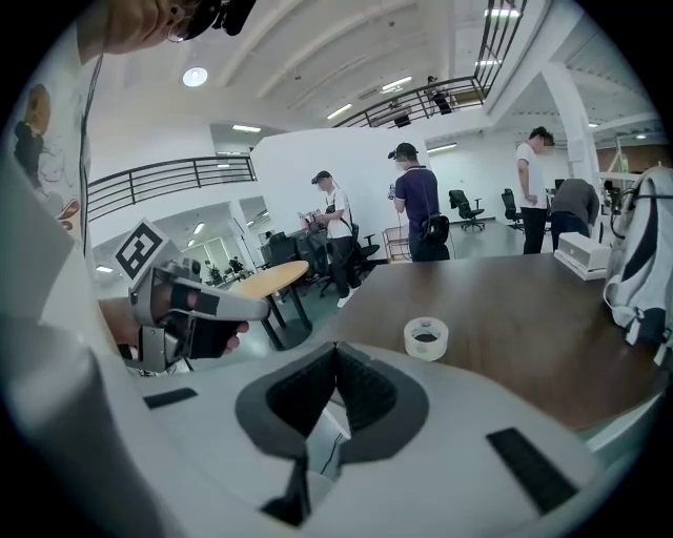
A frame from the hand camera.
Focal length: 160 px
Between pixel (242,347) and the tape at (426,337), what's the distance? A rough figure will do.
236 centimetres
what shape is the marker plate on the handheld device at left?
It's square.
From the viewpoint of this shot, is the tape at (426,337) under 60 centimetres away? Yes or no?
yes
Estimate how far from the lens pixel (242,347) is. A rough figure will do.
Roughly 189 centimetres from the viewpoint.
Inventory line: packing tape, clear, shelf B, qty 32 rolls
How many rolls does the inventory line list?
It lists 32 rolls.
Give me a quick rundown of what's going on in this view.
It's a fisheye view of a bright indoor workspace with several people standing around and a railed upper level behind them. A dark brown table in front holds a roll of tape, a white box and a light-coloured backpack. A gripper with dark jaws fills the bottom of the frame, and a hand on the left holds another device with a black and white square marker on it.
Quick one: depth of pixel (363,177)? A rough figure will do.
Roughly 265 centimetres.
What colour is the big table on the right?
It's dark brown.
